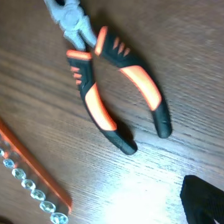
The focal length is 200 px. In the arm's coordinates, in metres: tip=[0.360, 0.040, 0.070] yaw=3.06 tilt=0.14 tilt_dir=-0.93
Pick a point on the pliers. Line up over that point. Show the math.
Pliers: at (100, 108)
Going straight down, the gripper lands at: (93, 123)
Error right in the picture: about 0.007 m
Error up in the picture: about 0.018 m
Picture right, in the arm's axes = (cos(yaw), sin(yaw)) = (cos(3.06), sin(3.06)) = (-0.997, 0.082)
Picture up, in the arm's axes = (-sin(yaw), cos(yaw)) = (-0.082, -0.997)
Move = error right * picture right + error up * picture up = 0.007 * (-0.997, 0.082) + 0.018 * (-0.082, -0.997) = (-0.008, -0.017) m
Goal = tip + move = (0.360, 0.040) + (-0.008, -0.017) = (0.352, 0.023) m
Length of the move = sqrt((-0.008)^2 + (-0.017)^2) = 0.019 m
Lined up to begin with (within 0.02 m)? 0.019 < 0.02, so yes
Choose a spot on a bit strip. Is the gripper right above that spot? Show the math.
Bit strip: at (20, 174)
Going straight down, the gripper lands at: (93, 123)
Error right in the picture: about -0.060 m
Error up in the picture: about -0.044 m
Picture right, in the arm's axes = (cos(yaw), sin(yaw)) = (cos(3.06), sin(3.06)) = (-0.997, 0.082)
Picture up, in the arm's axes = (-sin(yaw), cos(yaw)) = (-0.082, -0.997)
Move = error right * picture right + error up * picture up = -0.060 * (-0.997, 0.082) + (-0.044) * (-0.082, -0.997) = (0.063, 0.039) m
Goal = tip + move = (0.360, 0.040) + (0.063, 0.039) = (0.423, 0.079) m
Length of the move = sqrt(0.063^2 + 0.039^2) = 0.074 m
Lined up (within 0.02 m)? 0.074 >= 0.02, so no
